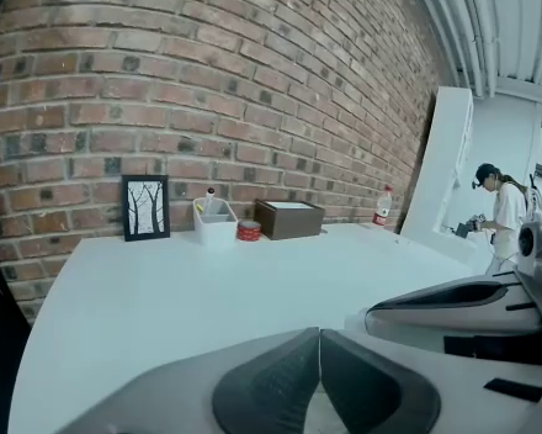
From where this photo was taken, how far away is point (447, 197) in mm? No need to be exact.

1012

How far is point (168, 236) from point (447, 197) in mm? No need to be exact.

1681

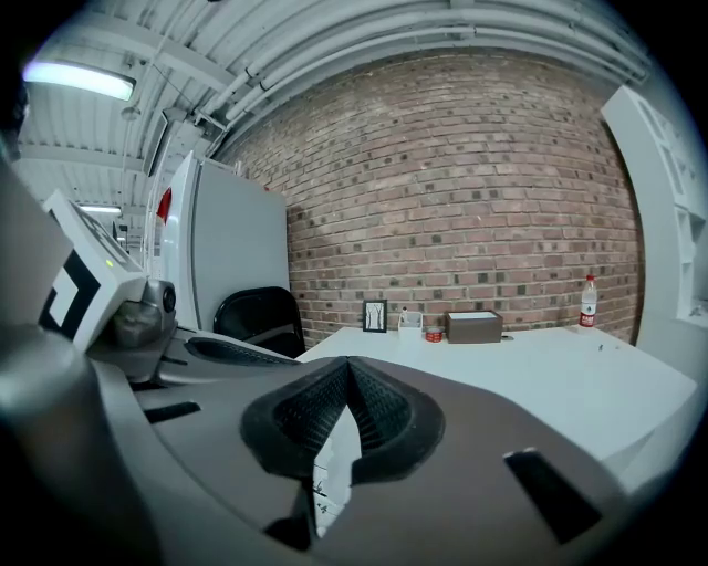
From where this photo was taken, how far away is point (420, 147) in mm? No need to be exact.

633

How far is point (430, 281) from point (408, 294) in mm? No need to be exact.

110

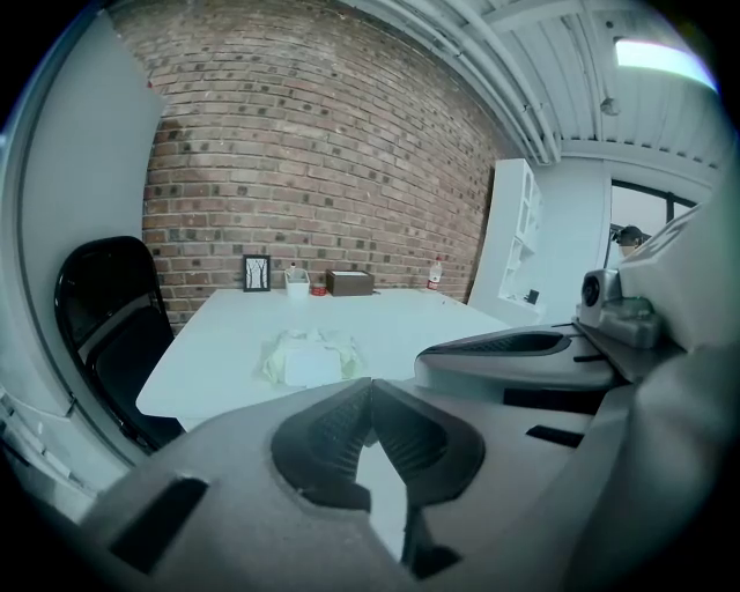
From where this photo was taken, how far away is point (340, 192) in mm? No need to be exact.

711

How far is point (357, 316) from point (254, 397) in mm? No need to be exact.

400

